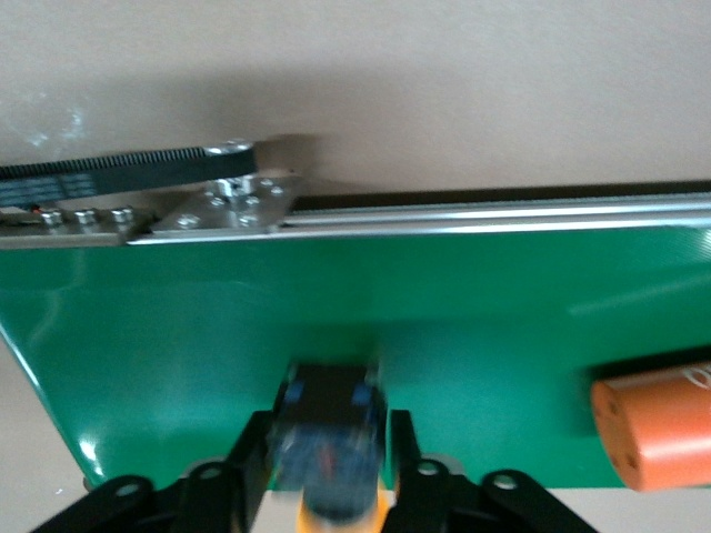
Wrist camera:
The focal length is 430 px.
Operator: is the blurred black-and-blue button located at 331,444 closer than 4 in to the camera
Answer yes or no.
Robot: No
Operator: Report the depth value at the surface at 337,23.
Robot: 7.3 in
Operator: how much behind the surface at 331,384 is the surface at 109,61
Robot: 1.3 in
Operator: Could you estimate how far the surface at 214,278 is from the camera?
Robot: 6.7 in
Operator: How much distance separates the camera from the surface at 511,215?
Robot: 6.4 in
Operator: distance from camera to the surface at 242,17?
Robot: 7.3 in
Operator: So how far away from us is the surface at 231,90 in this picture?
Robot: 7.9 in
